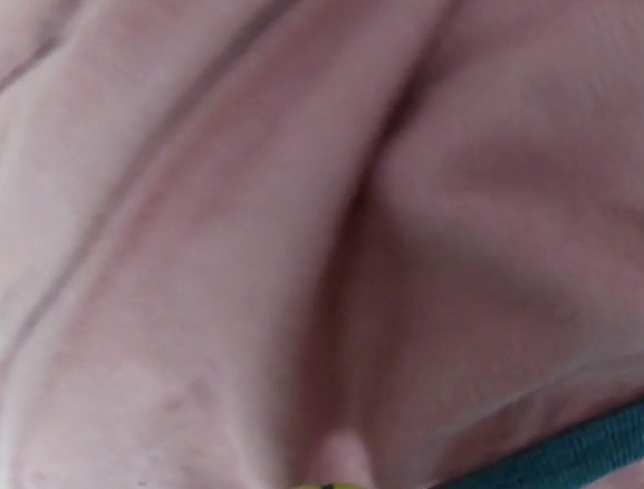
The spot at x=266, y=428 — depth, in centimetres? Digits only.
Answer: 11.2
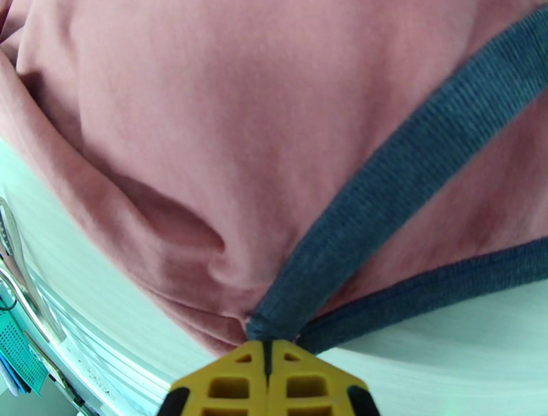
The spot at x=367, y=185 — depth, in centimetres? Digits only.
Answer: 6.7
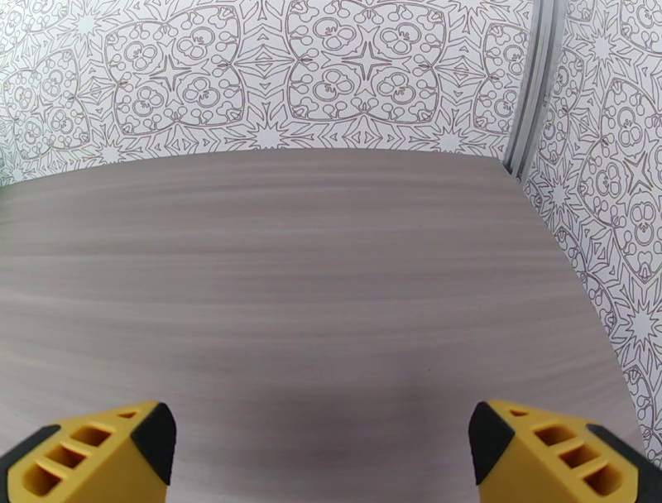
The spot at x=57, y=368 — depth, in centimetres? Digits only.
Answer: 18.5
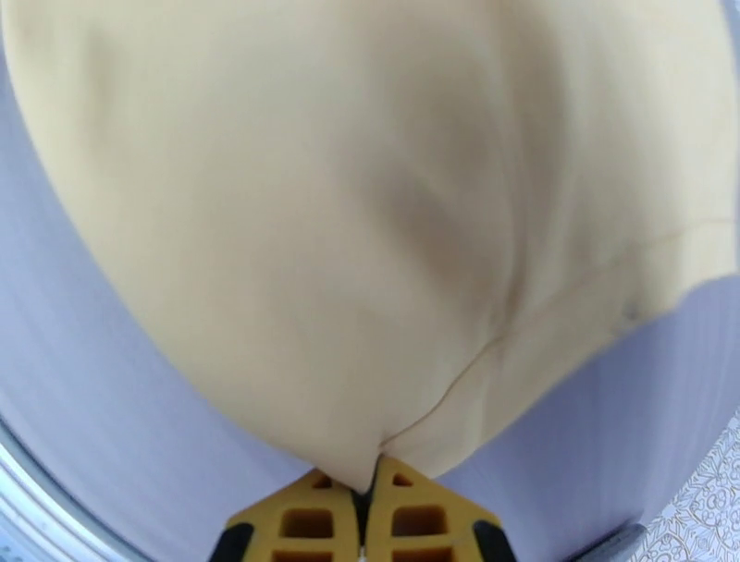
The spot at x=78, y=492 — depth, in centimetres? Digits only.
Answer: 10.9
